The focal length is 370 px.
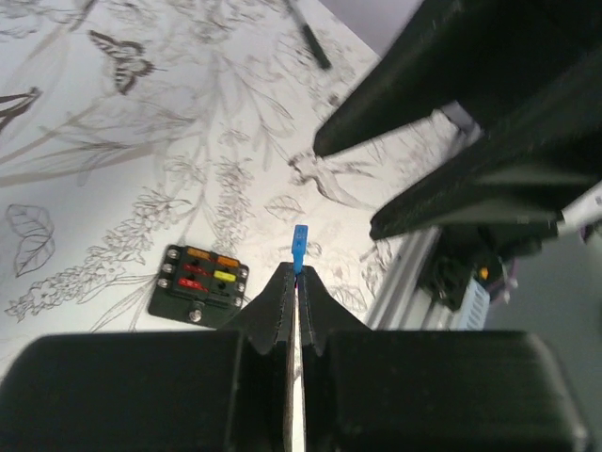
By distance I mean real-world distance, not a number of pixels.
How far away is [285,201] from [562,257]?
522 mm

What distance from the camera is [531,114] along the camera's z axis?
0.342 ft

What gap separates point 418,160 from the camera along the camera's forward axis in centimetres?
58.1

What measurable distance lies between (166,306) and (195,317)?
2.9 centimetres

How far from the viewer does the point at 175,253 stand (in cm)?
35.8

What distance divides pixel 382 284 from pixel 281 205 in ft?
0.53

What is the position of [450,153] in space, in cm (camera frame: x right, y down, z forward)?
(25.3, -12.5, 62.5)

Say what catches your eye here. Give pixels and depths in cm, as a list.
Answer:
- tiny blue fuse (299, 240): 14.3 cm

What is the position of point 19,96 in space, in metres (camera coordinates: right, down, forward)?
(-0.277, -0.128, 0.357)

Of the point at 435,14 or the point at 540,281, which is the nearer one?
the point at 435,14

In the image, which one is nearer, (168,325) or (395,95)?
(395,95)

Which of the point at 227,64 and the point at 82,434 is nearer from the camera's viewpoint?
the point at 82,434

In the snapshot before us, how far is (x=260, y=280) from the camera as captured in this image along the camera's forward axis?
39.4 centimetres

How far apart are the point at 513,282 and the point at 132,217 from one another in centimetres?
52.8

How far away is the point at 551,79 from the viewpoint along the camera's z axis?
13.4 cm

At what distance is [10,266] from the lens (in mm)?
304

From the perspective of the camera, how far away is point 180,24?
47.7cm

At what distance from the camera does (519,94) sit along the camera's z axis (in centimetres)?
14.6
